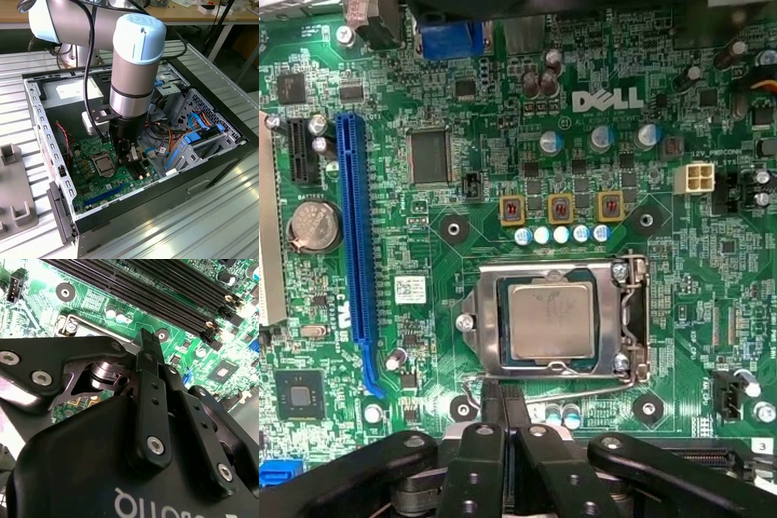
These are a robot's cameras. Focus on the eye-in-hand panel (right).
Between the green motherboard at (680,271) and the cpu at (546,320), how far is it? Use centimetres. A rough figure will do. -> 6 centimeters
Report the depth value at the green motherboard at (680,271). Use centimetres. A rough figure will do. -> 17 centimeters
The coin battery at (314,226) — depth? Use centimetres. A rough figure will do. -> 17 centimeters
How far away does the spot at pixel (460,331) sit from the point where this was shot? Use centimetres. A rough figure will do. -> 17 centimeters
Where along the depth axis is the cpu at (546,320), counting from the camera? Use centimetres. A rough figure will do. -> 17 centimeters
The spot at pixel (756,335) vs the spot at pixel (422,435): is the first one nearer the camera? -> no
